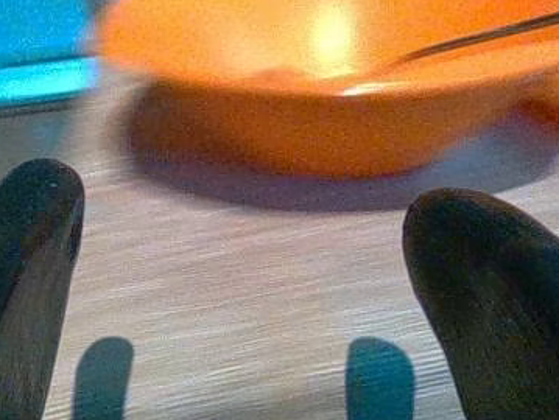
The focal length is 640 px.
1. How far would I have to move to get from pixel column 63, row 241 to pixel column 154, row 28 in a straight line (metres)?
0.190
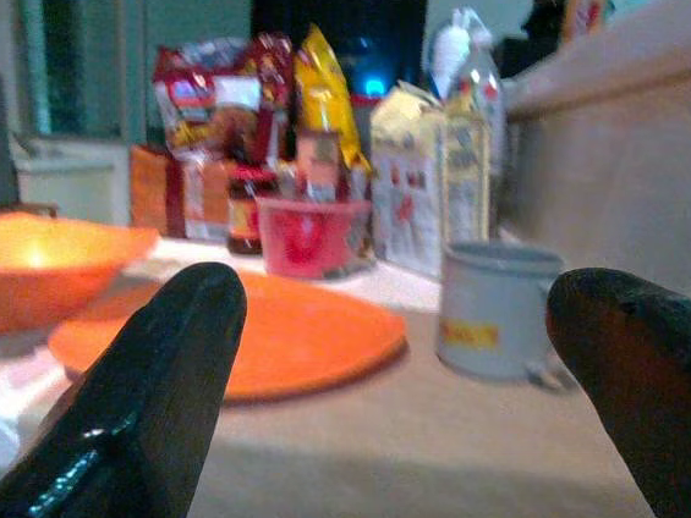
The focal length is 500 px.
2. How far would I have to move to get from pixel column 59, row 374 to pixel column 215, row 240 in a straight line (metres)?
0.409
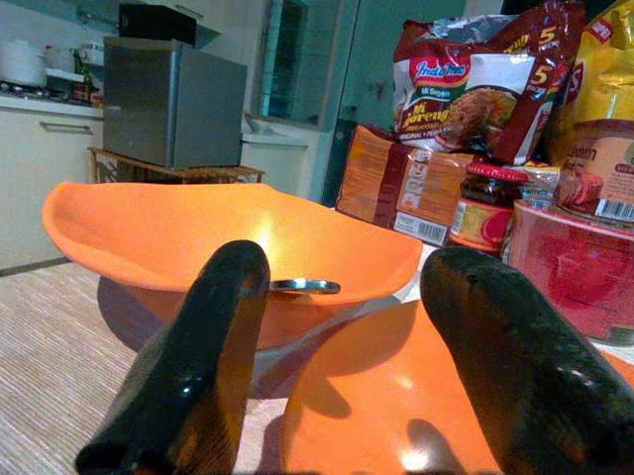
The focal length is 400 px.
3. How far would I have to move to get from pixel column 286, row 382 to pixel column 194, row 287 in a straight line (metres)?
0.127
